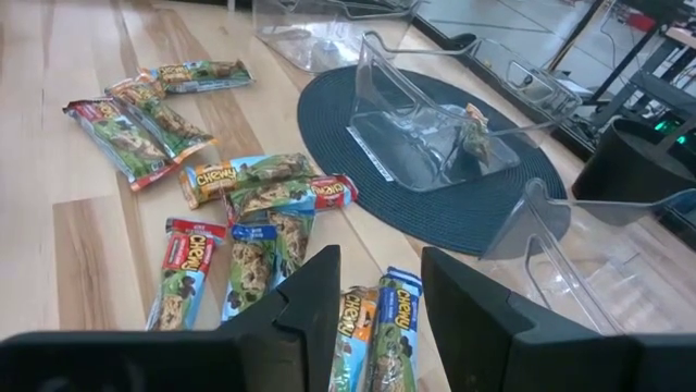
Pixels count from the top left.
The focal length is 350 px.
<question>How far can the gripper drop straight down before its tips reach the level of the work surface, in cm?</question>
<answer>The fingertips are 15.9 centimeters off the work surface.</answer>
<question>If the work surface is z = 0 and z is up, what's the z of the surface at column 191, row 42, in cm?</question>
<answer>Relative to the work surface, the height of the surface at column 191, row 42 is 0.0 centimeters.</answer>
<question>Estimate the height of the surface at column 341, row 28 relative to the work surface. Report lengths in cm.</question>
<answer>Measured up from the work surface, the surface at column 341, row 28 is at 5.7 centimeters.</answer>
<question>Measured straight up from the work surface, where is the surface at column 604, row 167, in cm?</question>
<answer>Relative to the work surface, the height of the surface at column 604, row 167 is 5.6 centimeters.</answer>
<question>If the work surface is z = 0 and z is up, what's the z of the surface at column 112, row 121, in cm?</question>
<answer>Measured up from the work surface, the surface at column 112, row 121 is at 1.7 centimeters.</answer>
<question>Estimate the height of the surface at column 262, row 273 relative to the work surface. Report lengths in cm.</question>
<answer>Relative to the work surface, the height of the surface at column 262, row 273 is 1.8 centimeters.</answer>
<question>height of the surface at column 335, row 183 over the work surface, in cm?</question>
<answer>The surface at column 335, row 183 is 1.6 centimeters above the work surface.</answer>
